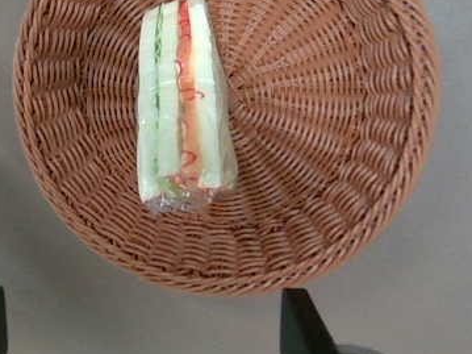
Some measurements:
Q1. From the wrist cam's point of view, where is the basket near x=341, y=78 relative to the gripper's aim, horizontally and vertically? I need it in centimetres. Answer in JSON. Count right and down as positive.
A1. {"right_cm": 12.8, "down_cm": -5.8}

Q2. From the wrist cam's point of view, where is the sandwich relative to the gripper's aim, horizontally and vertically? I need it in centimetres. Answer in JSON. Use signs: + is right and down.
A2. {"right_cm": 1.4, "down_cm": -4.4}

Q3. Suppose you drive the end effector forward by 10 centimeters. Would you still come up short of the sandwich? Answer in JSON.
A3. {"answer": true}

Q4. Give the along-axis distance from the fingertip plane to the basket. I need it in centimetres. Answer in JSON.
A4. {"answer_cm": 22.4}

